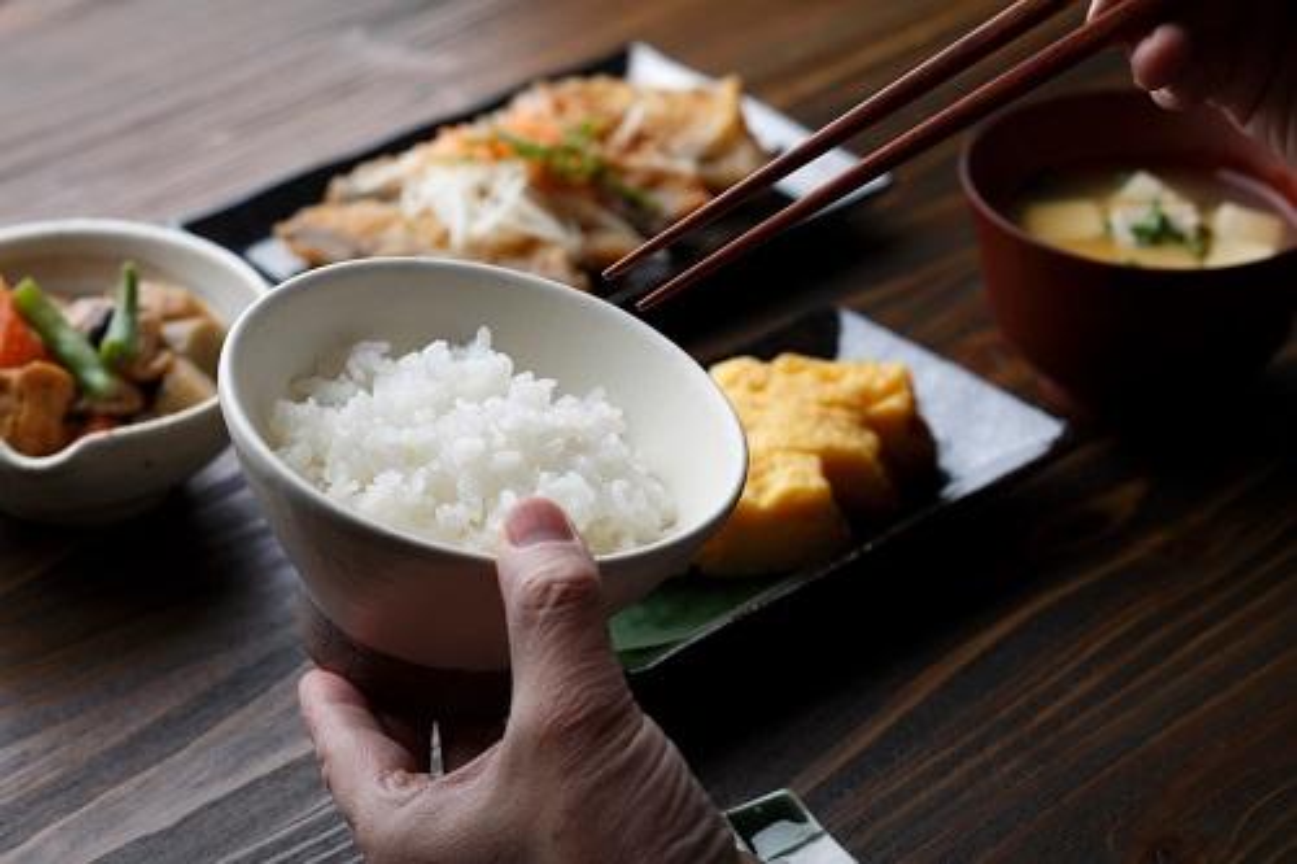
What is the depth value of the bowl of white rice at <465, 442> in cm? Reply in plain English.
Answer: The picture puts the bowl of white rice at <465, 442> at a depth of 55.1 centimetres.
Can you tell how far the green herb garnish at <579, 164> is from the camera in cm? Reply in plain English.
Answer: Seen from the camera, the green herb garnish at <579, 164> lies at a depth of 80.9 centimetres.
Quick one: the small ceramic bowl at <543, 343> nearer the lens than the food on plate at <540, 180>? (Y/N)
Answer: Y.
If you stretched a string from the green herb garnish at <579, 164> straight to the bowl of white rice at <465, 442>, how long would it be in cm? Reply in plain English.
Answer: A string stretched from the green herb garnish at <579, 164> to the bowl of white rice at <465, 442> would measure 27.4 centimetres.
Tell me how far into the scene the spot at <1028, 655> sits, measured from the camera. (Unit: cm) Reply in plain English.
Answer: Measured from the camera, the spot at <1028, 655> is 66.3 centimetres away.
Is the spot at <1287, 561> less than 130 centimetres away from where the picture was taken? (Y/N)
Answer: Y.
